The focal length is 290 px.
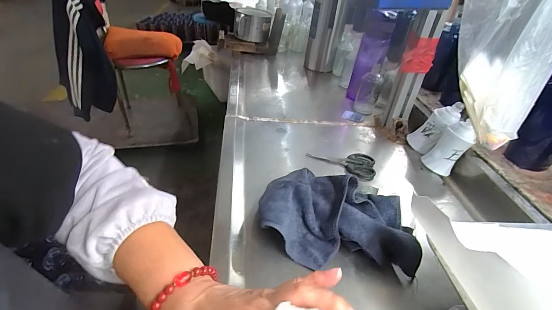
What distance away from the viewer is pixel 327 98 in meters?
0.820

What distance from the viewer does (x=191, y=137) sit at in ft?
5.119

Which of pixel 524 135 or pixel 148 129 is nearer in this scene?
pixel 524 135

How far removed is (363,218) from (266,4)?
1.654 m

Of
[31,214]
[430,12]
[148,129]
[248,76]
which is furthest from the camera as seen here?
[148,129]

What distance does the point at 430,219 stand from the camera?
292 millimetres

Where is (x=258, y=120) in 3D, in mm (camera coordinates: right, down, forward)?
(-40, -81, 669)

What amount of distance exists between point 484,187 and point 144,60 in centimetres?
151.3

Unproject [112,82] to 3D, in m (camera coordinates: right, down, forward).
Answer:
(-0.753, -0.332, 1.323)

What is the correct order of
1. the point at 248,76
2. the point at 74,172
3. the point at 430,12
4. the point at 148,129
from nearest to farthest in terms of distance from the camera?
the point at 74,172, the point at 430,12, the point at 248,76, the point at 148,129

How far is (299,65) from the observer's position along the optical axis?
103.0 cm

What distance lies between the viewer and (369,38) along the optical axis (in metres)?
0.737

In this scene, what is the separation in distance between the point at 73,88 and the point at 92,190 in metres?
1.239

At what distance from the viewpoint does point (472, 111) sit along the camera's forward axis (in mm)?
383

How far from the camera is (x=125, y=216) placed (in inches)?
10.49

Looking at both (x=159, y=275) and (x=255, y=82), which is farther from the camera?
(x=255, y=82)

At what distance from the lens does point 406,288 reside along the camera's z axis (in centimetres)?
36.4

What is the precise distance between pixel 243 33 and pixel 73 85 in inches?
31.34

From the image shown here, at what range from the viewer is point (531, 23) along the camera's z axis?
1.009ft

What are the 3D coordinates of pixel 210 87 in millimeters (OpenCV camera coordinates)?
(-532, -548, 2343)

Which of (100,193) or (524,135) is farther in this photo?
(524,135)

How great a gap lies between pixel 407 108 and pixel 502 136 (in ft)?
1.041

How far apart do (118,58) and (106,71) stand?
0.693 ft
